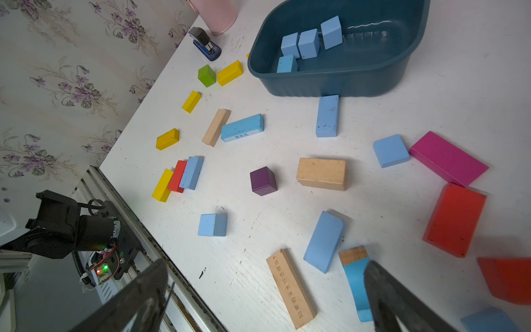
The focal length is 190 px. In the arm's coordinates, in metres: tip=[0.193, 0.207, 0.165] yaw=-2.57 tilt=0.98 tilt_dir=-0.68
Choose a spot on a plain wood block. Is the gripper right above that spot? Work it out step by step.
Plain wood block: at (299, 307)
Where the gripper would land: (320, 265)
Offset right in the picture ≈ -0.028 m
Offset up in the picture ≈ -0.040 m
Picture right, in the arm's axes = (cos(yaw), sin(yaw)) = (cos(-2.57), sin(-2.57)) = (-0.841, -0.541)
Picture up, in the arm's axes = (-sin(yaw), cos(yaw)) = (0.541, -0.841)
Move = offset right × picture right + offset up × picture up = -0.028 × (-0.841, -0.541) + (-0.040) × (0.541, -0.841) = (0.002, 0.049) m
New position = tip + move = (0.193, 0.207) + (0.002, 0.049) = (0.195, 0.256) m
Distance to move = √(0.002² + 0.049²) = 0.049 m
Lined up (within 0.02 m)? 0.049 ≥ 0.02, so no
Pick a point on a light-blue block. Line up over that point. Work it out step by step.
Light-blue block: at (319, 250)
Where the gripper would land: (320, 265)
Offset right in the picture ≈ 0.001 m
Offset up in the picture ≈ 0.015 m
Picture right, in the arm's axes = (cos(yaw), sin(yaw)) = (cos(-2.57), sin(-2.57)) = (-0.841, -0.541)
Picture up, in the arm's axes = (-sin(yaw), cos(yaw)) = (0.541, -0.841)
Move = offset right × picture right + offset up × picture up = 0.001 × (-0.841, -0.541) + 0.015 × (0.541, -0.841) = (0.007, -0.013) m
New position = tip + move = (0.193, 0.207) + (0.007, -0.013) = (0.200, 0.194) m
Distance to move = √(0.007² + (-0.013)²) = 0.015 m
Lined up already (within 0.02 m)? 0.015 < 0.02, so yes
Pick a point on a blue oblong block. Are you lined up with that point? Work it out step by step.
Blue oblong block: at (249, 126)
Where the gripper would land: (320, 265)
Offset right in the picture ≈ -0.101 m
Offset up in the picture ≈ 0.210 m
Picture right, in the arm's axes = (cos(yaw), sin(yaw)) = (cos(-2.57), sin(-2.57)) = (-0.841, -0.541)
Picture up, in the arm's axes = (-sin(yaw), cos(yaw)) = (0.541, -0.841)
Move = offset right × picture right + offset up × picture up = -0.101 × (-0.841, -0.541) + 0.210 × (0.541, -0.841) = (0.199, -0.122) m
New position = tip + move = (0.193, 0.207) + (0.199, -0.122) = (0.392, 0.085) m
Distance to move = √(0.199² + (-0.122)²) = 0.233 m
Lined up (within 0.02 m)? 0.233 ≥ 0.02, so no
